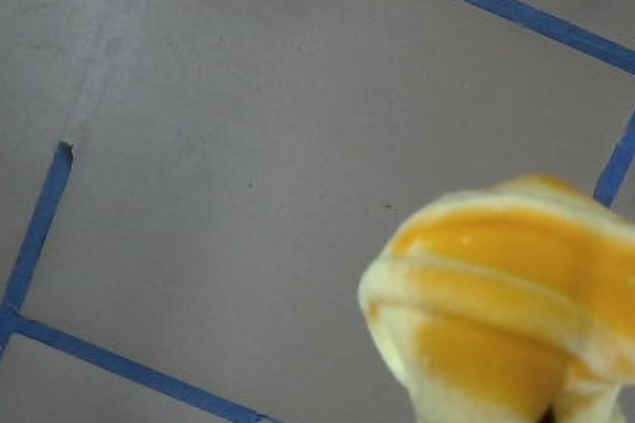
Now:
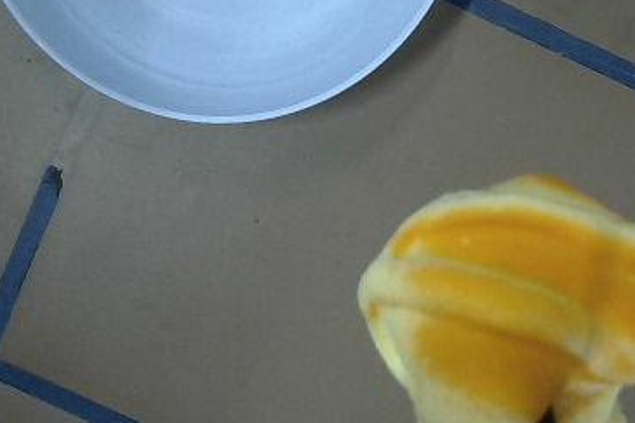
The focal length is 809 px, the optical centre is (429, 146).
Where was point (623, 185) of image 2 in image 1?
[582, 143]
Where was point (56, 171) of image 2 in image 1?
[67, 146]
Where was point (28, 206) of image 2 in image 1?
[44, 178]
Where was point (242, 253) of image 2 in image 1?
[238, 215]
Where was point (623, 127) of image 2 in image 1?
[581, 90]
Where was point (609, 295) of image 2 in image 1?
moved
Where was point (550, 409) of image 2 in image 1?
on the gripper
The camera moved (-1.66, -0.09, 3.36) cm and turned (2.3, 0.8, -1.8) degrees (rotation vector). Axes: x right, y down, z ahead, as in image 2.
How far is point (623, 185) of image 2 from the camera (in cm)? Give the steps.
In image 1: (582, 143)
Lens distortion: small
Corrected for the turn = (582, 143) rotated by (-2.3, -0.8, 1.8) degrees = (570, 180)
Shift in x = 570 - 623 = -53 px
Pixels from centre = 570 - 429 = 141 px
Depth = (focal length * move right - pixels from centre * move ahead) / shift = (809 * (-1.66) - 141 * 3.36) / (-53) = (-1342.94 - 473.76) / (-53) = -1816.7 / (-53) = 34.3 cm
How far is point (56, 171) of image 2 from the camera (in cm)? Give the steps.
In image 1: (67, 146)
Lens distortion: small
Corrected for the turn = (67, 146) rotated by (-2.3, -0.8, 1.8) degrees = (53, 167)
Shift in y = 167 - 171 = -4 px, too small to triangulate
Estimated depth ~ 35.2 cm
